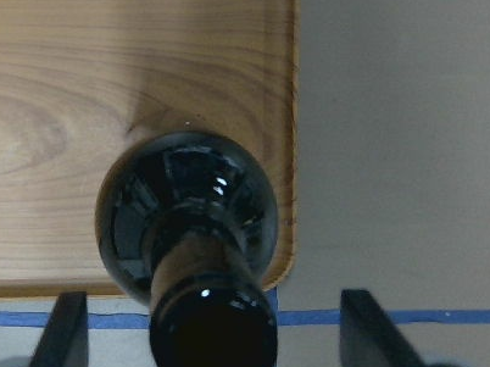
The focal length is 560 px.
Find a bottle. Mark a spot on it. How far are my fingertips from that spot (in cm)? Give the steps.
Where the fingertips would meet: pixel (211, 315), depth ≈ 16.0 cm
Bottle: pixel (187, 215), depth ≈ 19.3 cm
Ahead = object depth - fingertip depth = 19.3 - 16.0 = 3.3 cm
Right of the fingertips ≈ -0.6 cm
Down from the fingertips ≈ -2.2 cm
Straight-line distance = √(ahead² + right² + down²) = √(3.3² + (-0.6)² + (-2.2)²) = 4.0 cm
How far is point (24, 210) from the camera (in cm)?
37.0
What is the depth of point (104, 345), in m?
0.382
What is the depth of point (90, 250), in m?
0.374
